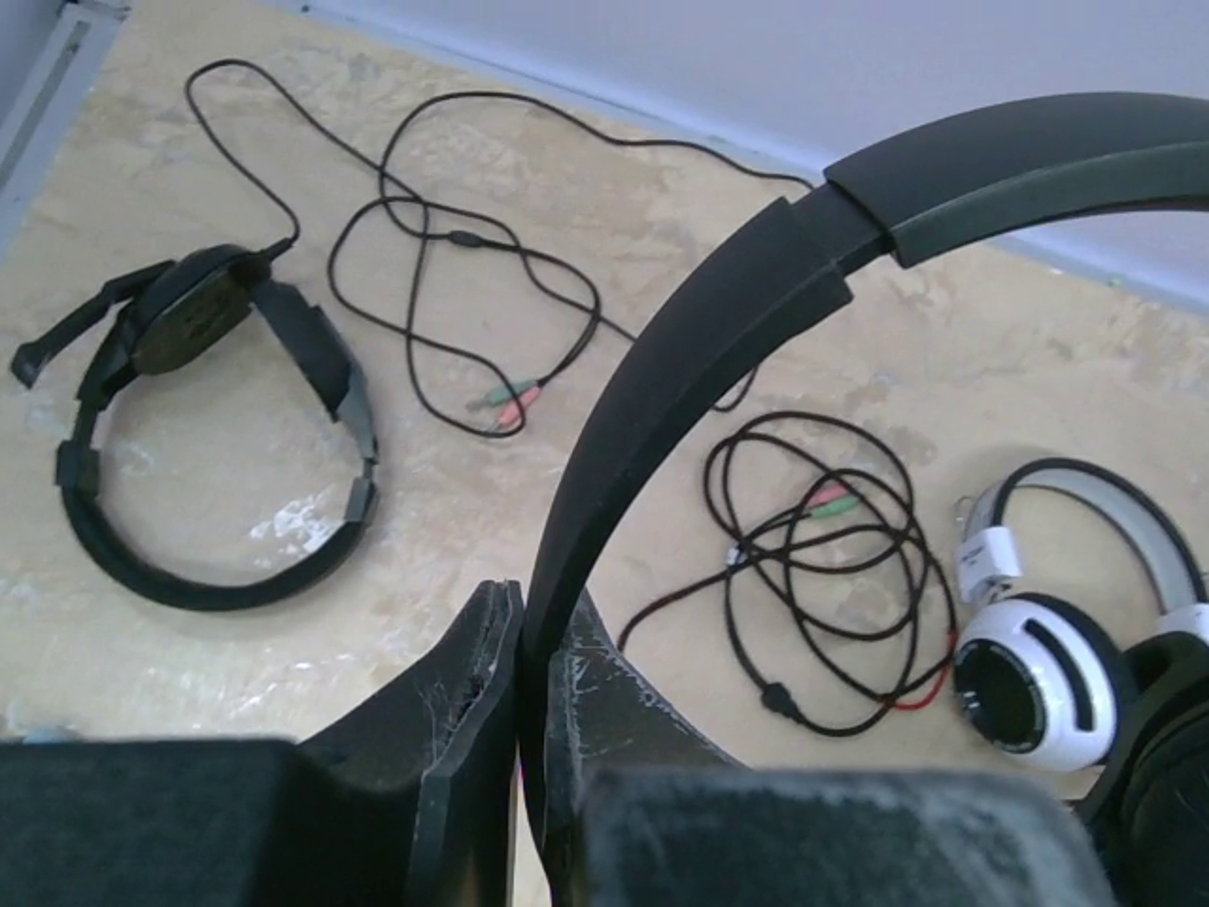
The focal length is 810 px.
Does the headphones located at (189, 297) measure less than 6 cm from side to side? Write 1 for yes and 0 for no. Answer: 0
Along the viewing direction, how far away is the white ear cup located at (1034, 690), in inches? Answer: 17.3 in
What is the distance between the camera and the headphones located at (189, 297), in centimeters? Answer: 41.2 cm
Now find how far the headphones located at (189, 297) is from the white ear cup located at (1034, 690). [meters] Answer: 0.494 m
